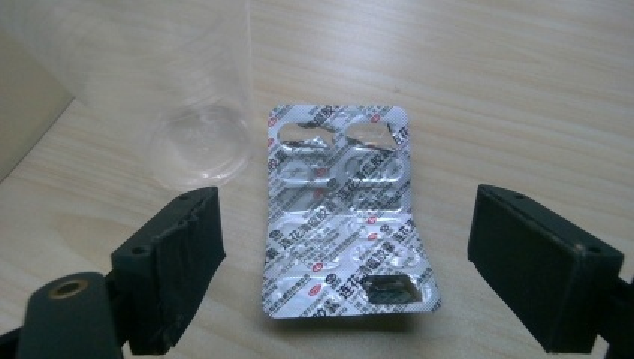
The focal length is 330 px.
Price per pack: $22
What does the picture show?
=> A silver blister pack with some opened pockets lies between two black gripper fingers, with a clear plastic cup nearby.
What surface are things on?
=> They are on a light wood-grain surface.
How far from the camera would you say the silver blister pack @ x=341, y=214 is? Reply in plain English.
=> Around 12.2 centimeters.
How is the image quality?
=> Slightly soft and grainy
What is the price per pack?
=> $22
